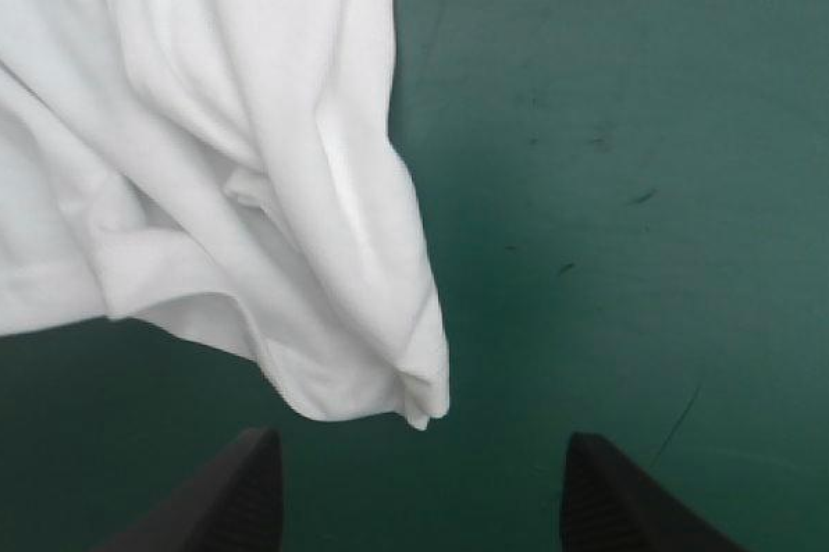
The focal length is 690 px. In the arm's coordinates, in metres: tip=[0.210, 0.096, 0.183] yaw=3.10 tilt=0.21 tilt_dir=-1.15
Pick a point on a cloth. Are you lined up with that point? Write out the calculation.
Cloth: pixel (188, 171)
Spot straight below the gripper: (445, 360)
Gap right in the image ≈ -0.079 m
Gap up in the image ≈ 0.054 m
Image right, in the arm's axes = (cos(yaw), sin(yaw)) = (cos(3.10), sin(3.10)) = (-0.999, 0.042)
Image up, in the arm's axes = (-sin(yaw), cos(yaw)) = (-0.042, -0.999)
Move = gap right × image right + gap up × image up = -0.079 × (-0.999, 0.042) + 0.054 × (-0.042, -0.999) = (0.077, -0.057) m
Goal = tip + move = (0.210, 0.096) + (0.077, -0.057) = (0.287, 0.039) m
Distance to move = √(0.077² + (-0.057)²) = 0.096 m
Lined up (within 0.02 m)? 0.096 ≥ 0.02, so no
